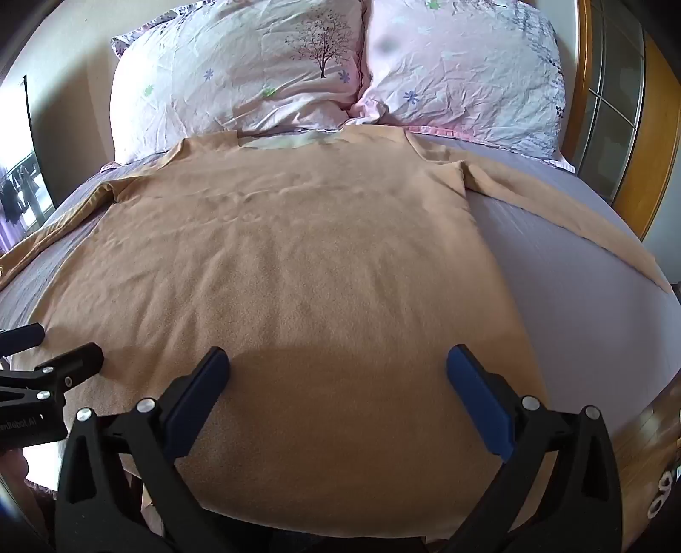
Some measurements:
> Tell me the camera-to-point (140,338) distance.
about 3.9 in
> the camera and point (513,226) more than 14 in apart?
nope
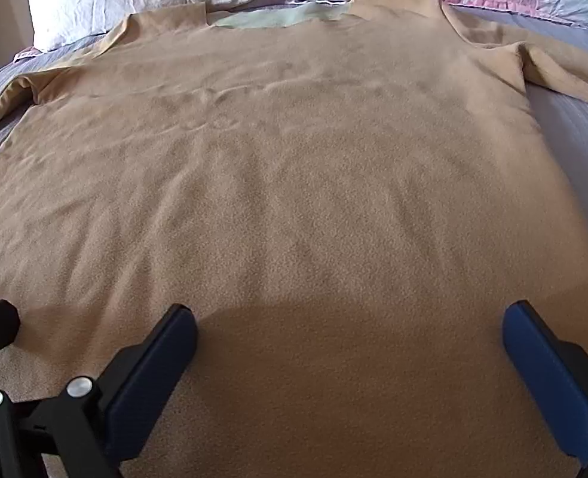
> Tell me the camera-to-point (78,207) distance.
about 5.8 in
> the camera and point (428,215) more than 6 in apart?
nope
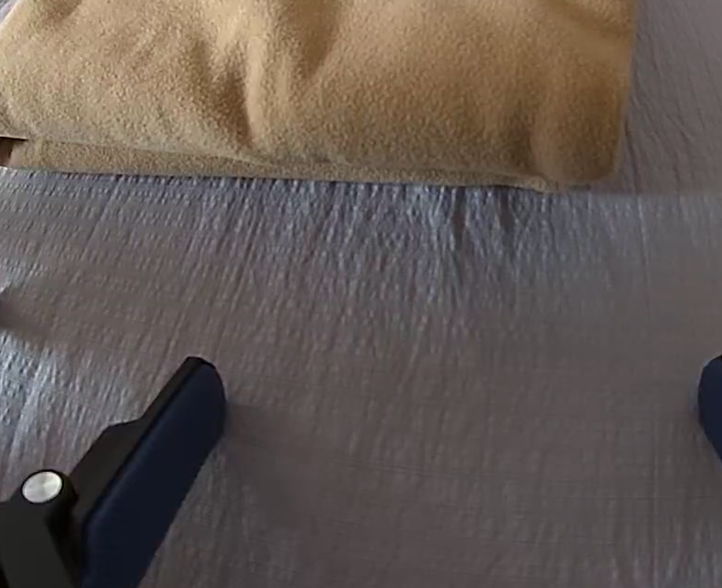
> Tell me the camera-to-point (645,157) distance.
about 6.2 in
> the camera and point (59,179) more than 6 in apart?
yep
